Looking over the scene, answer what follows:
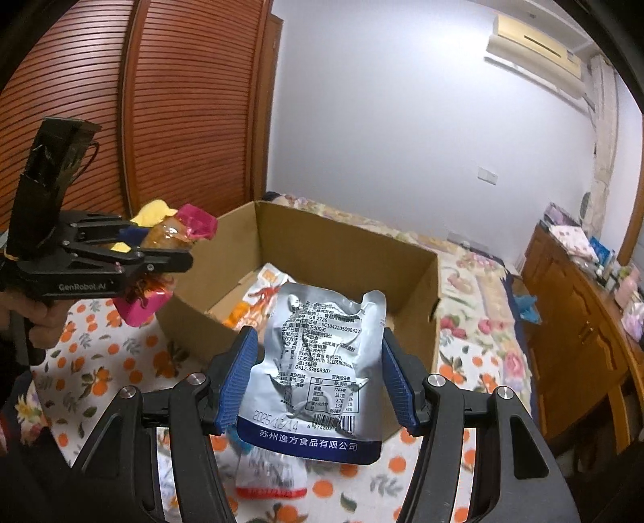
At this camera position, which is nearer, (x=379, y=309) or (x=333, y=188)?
(x=379, y=309)

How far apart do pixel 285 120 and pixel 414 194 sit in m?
1.310

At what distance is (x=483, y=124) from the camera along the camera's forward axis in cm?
130.9

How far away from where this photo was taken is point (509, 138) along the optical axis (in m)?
1.252

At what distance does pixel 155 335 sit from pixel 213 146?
95.7 centimetres

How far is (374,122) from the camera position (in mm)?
1673

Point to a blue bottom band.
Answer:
[308, 442]

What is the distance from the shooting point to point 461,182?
1620 mm

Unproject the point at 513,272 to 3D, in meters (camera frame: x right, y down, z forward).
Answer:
(1.642, 0.052, 1.570)

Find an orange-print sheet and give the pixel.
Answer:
[97,374]

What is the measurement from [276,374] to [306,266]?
1.037 feet

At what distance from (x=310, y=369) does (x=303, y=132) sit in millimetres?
2220

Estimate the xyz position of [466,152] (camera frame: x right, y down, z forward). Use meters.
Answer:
(1.148, -0.869, 1.487)

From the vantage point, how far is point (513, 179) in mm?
1388

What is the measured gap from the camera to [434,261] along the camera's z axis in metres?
0.307

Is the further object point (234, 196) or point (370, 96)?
point (370, 96)

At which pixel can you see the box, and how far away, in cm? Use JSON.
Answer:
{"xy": [346, 241], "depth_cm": 36.4}

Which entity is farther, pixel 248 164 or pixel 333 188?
pixel 333 188

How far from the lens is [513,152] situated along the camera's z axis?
128.9 cm

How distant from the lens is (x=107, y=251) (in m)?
0.123
